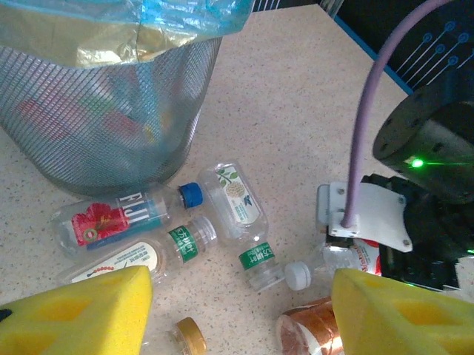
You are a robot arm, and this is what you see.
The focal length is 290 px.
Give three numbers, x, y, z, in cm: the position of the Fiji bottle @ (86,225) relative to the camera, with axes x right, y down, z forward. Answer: -15.5, 5.0, 29.4
